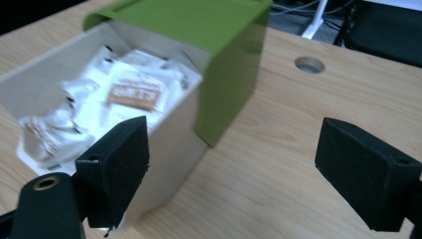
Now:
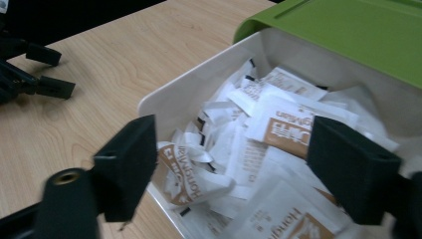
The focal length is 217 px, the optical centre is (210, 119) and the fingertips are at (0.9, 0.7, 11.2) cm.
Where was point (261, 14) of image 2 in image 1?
[104, 9]
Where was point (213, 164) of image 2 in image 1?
[77, 128]
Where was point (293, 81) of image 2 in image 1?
[143, 57]
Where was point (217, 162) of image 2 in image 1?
[80, 126]
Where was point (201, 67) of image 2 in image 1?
[57, 53]
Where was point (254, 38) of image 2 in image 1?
[104, 28]
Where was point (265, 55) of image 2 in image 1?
[122, 41]
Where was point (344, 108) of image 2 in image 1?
[176, 70]
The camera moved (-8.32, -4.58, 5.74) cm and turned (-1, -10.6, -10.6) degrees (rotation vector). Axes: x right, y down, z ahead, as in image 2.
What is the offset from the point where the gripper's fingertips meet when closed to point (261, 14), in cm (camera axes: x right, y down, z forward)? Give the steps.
In image 1: (104, 9)
Lens distortion: small
Without the rotation = (104, 9) rotated by (1, 10.6, 10.6) degrees = (170, -2)
Disparity in x = 170 - 261 = -91 px
Pixels from centre = 170 - 210 = -40 px
Depth = (focal length * move right - pixels from centre * move ahead) / disparity = (217 * (-8.32) - (-40) * 5.74) / (-91) = (-1805.44 - (-229.6)) / (-91) = -1575.84 / (-91) = 17.3 cm
Right of the camera = (x - centre x) * depth / focal length = (261 - 210) * 17.3 / 217 = 4.1 cm
Down from the camera = (y - centre y) * depth / focal length = (14 - 119) * 17.3 / 217 = -8.4 cm
Offset = (right, down, depth) - fingertips = (4.1, -8.4, 17.3) - (0.9, 0.7, 11.2) = (3.2, -9.1, 6.1) cm
If I closed now, would that point be between the fingertips? no
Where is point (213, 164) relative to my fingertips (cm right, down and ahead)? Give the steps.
In image 1: (77, 128)
Lens distortion: small
Without the rotation = (77, 128) rotated by (1, 10.6, 10.6) degrees = (128, 105)
Disparity in x = 128 - 213 = -85 px
Pixels from centre = 128 - 210 = -82 px
Depth = (focal length * move right - pixels from centre * move ahead) / disparity = (217 * (-8.32) - (-82) * 5.74) / (-85) = (-1805.44 - (-470.68)) / (-85) = -1334.76 / (-85) = 15.7 cm
Right of the camera = (x - centre x) * depth / focal length = (213 - 210) * 15.7 / 217 = 0.2 cm
Down from the camera = (y - centre y) * depth / focal length = (164 - 119) * 15.7 / 217 = 3.3 cm
Offset = (right, down, depth) - fingertips = (0.2, 3.3, 15.7) - (0.9, 0.7, 11.2) = (-0.7, 2.6, 4.5) cm
If I closed now, would that point be between the fingertips? no
